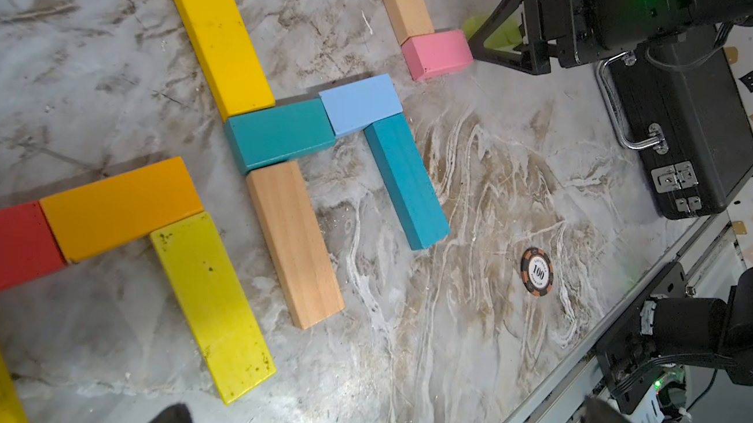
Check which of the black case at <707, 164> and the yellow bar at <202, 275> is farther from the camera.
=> Farther: the black case
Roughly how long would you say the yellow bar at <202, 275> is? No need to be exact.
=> 3 inches or so.
